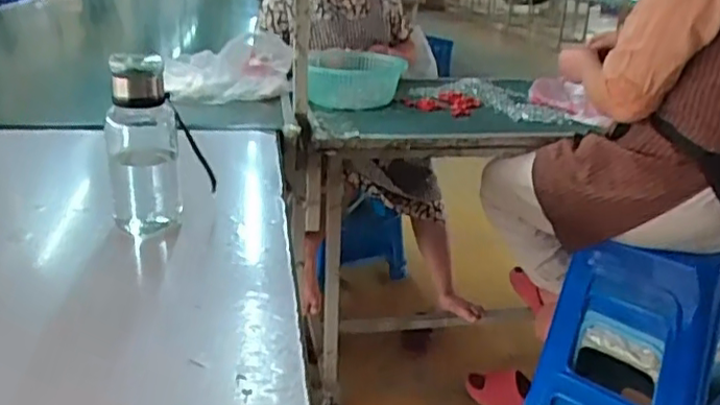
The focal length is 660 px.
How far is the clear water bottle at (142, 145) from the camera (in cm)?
84.2
